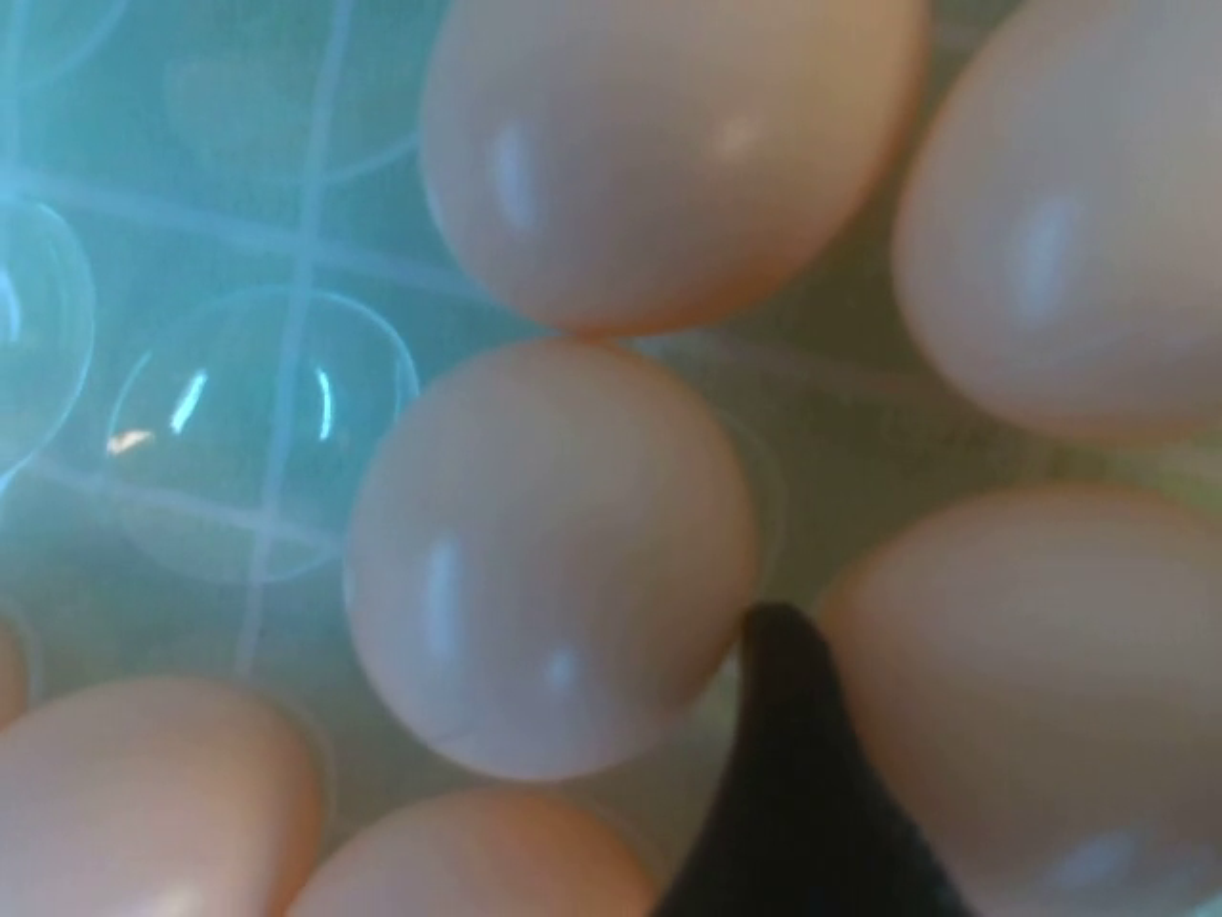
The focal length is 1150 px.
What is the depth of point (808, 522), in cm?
14.7
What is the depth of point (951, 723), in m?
0.104
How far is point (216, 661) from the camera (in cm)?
16.9
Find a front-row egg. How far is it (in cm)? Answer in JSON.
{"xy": [482, 851], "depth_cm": 13.0}
